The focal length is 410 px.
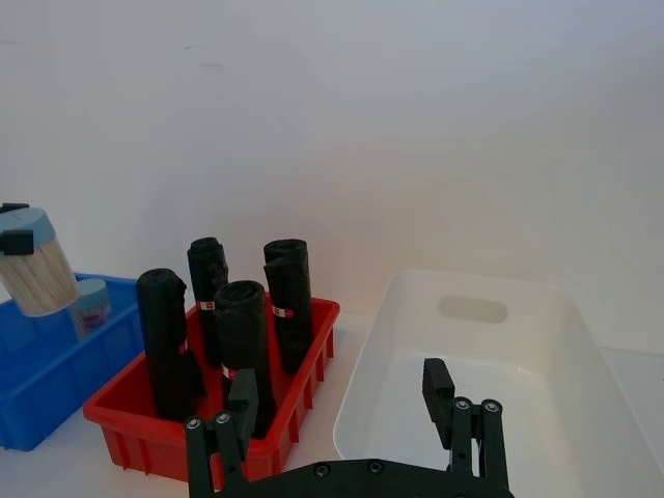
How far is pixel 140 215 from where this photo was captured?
665 millimetres

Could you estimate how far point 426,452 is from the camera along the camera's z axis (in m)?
0.38

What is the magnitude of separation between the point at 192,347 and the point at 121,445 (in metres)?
0.14

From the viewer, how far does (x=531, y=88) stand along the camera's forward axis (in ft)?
1.44

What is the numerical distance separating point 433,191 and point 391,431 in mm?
285

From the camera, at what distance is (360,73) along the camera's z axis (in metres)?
0.49

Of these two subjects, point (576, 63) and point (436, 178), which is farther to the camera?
point (436, 178)

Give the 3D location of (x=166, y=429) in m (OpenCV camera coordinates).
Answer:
(-0.130, 0.143, 0.322)

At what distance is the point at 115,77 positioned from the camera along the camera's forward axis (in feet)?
1.91

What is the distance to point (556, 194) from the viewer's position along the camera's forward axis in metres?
0.47

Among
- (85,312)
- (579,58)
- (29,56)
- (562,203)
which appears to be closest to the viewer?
(579,58)

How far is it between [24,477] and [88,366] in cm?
11.0

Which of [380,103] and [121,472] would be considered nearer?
[121,472]

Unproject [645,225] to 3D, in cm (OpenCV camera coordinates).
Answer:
(35.6, -2.7, 45.7)

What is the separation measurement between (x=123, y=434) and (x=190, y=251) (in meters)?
0.19

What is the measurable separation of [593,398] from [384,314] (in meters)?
0.20

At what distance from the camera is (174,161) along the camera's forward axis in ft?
1.99

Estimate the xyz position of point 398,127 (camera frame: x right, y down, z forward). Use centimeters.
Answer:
(8.3, -14.9, 49.8)

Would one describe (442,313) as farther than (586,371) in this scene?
Yes

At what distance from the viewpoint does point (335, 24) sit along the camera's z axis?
47.5 cm

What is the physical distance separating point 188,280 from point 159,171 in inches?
7.34

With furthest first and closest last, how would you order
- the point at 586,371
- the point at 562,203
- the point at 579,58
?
the point at 562,203
the point at 579,58
the point at 586,371

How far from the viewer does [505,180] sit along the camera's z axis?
0.48 m
